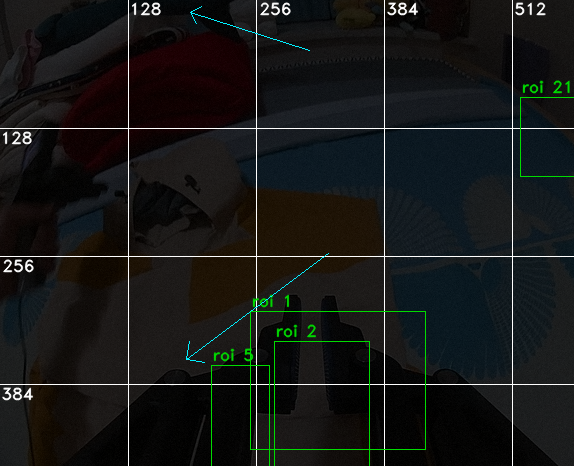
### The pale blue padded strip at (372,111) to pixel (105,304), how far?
About 629 millimetres.

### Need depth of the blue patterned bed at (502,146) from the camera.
Close to 417 millimetres.

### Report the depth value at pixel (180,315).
Its depth is about 292 millimetres.

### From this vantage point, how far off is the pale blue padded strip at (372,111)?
Roughly 540 millimetres from the viewpoint.

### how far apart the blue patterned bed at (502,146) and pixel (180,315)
Roughly 661 millimetres in a straight line.

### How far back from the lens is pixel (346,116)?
Close to 539 millimetres.

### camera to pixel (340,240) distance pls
Maybe 327 millimetres.

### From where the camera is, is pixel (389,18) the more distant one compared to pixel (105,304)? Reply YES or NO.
YES

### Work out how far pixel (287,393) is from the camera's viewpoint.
64 millimetres or so.

